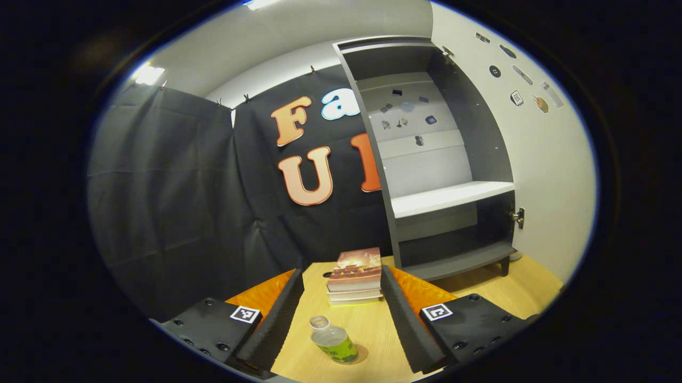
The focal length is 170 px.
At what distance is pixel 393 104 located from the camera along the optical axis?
0.606 meters

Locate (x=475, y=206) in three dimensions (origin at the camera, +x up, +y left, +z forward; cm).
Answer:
(-6.2, -52.3, 50.9)

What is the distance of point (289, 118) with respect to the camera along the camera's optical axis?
2.938 ft

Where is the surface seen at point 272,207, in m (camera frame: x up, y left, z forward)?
(-0.103, 0.406, 0.956)

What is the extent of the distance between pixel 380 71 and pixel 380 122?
0.283 metres

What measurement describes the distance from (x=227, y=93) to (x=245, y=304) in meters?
2.024

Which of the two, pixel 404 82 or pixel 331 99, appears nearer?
pixel 404 82

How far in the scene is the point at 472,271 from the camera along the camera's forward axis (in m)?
0.403

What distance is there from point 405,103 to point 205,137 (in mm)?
1074

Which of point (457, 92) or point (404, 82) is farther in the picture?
point (404, 82)

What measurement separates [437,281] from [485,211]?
1.082ft

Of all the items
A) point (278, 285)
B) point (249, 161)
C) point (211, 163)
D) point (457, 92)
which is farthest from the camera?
point (249, 161)

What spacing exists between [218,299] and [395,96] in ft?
4.467

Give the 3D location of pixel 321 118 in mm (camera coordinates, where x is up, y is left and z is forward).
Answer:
(456, 103, 843)

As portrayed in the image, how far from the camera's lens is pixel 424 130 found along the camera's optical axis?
0.587 metres

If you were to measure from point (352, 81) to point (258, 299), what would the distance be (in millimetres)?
496

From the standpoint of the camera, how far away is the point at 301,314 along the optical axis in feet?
1.453

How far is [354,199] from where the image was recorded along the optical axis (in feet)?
2.644

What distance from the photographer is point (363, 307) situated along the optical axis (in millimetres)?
435

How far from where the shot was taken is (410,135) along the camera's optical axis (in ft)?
1.989

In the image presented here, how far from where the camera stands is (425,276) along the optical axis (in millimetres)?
342

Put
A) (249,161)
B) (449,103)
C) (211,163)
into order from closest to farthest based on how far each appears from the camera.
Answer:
(449,103) < (211,163) < (249,161)

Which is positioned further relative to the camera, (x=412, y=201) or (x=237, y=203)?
(x=237, y=203)
